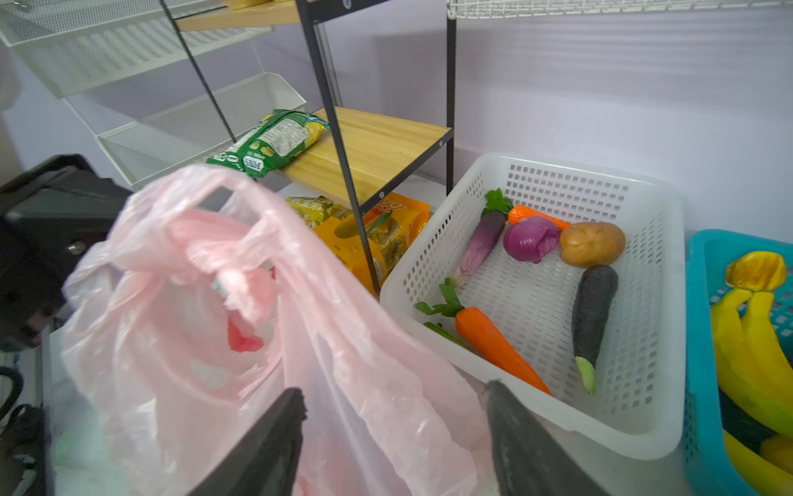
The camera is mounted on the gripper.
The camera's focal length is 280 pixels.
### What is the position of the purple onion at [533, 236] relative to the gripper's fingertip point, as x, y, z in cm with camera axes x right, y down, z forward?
(20.0, -5.5, 29.5)

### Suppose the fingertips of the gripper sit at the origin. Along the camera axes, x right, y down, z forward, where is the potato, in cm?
(26.9, -4.8, 27.9)

